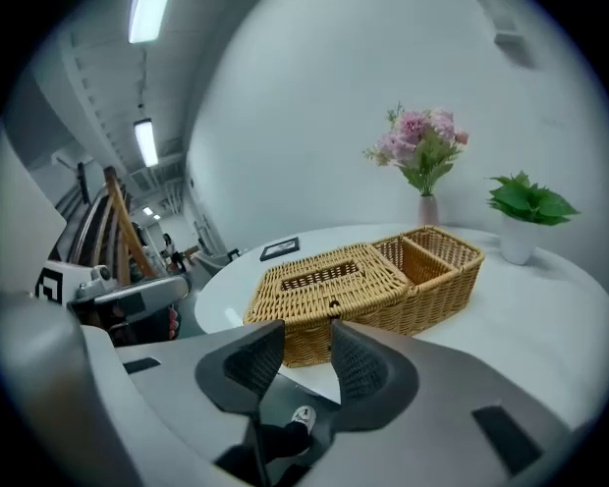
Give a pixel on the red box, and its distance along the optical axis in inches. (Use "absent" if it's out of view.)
absent

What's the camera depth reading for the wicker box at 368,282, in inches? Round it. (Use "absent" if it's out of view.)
approx. 6 inches

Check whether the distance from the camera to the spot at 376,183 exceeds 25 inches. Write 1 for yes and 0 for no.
0

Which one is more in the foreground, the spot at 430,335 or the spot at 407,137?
the spot at 430,335

